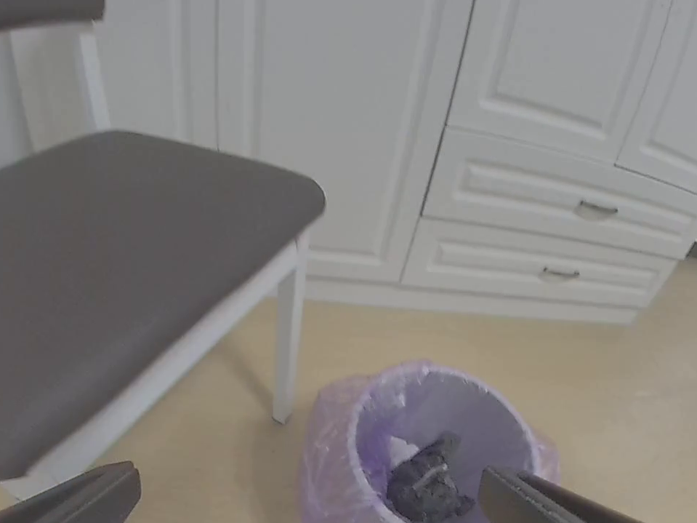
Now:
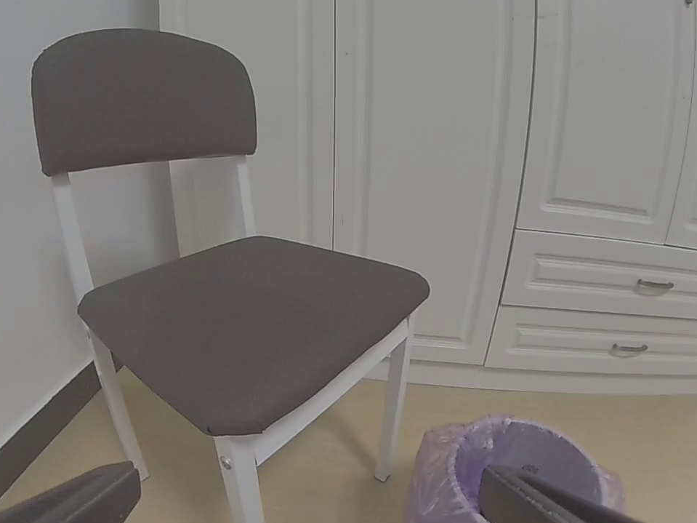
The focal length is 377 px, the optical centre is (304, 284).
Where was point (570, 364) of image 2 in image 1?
[495, 284]
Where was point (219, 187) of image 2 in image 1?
[66, 66]
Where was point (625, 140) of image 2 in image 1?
[589, 37]
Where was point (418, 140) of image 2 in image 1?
[328, 4]
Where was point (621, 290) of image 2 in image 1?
[561, 210]
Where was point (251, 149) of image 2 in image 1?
[98, 13]
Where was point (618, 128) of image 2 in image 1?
[584, 22]
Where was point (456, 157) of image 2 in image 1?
[377, 30]
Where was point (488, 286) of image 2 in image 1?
[408, 194]
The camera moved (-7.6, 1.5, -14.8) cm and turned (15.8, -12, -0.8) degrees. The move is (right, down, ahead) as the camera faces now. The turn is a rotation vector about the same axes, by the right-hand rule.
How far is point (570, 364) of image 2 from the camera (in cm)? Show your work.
In image 1: (495, 284)
Lens distortion: too large to triangulate
Estimated depth: about 84.5 cm
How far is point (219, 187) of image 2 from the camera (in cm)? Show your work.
In image 1: (66, 66)
Lens distortion: too large to triangulate
Estimated depth: about 85.6 cm
